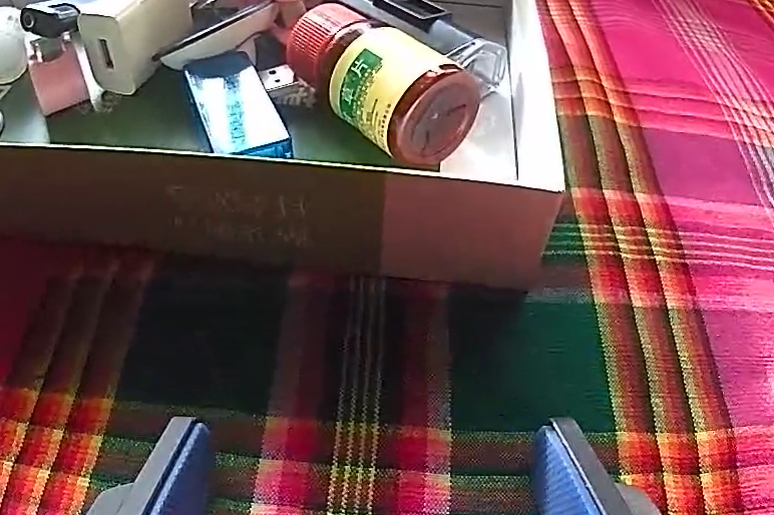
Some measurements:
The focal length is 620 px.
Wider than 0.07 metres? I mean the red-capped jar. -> No
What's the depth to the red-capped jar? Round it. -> 0.15 metres
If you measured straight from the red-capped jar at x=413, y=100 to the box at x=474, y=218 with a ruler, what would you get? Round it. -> 0.04 metres
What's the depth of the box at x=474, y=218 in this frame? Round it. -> 0.13 metres
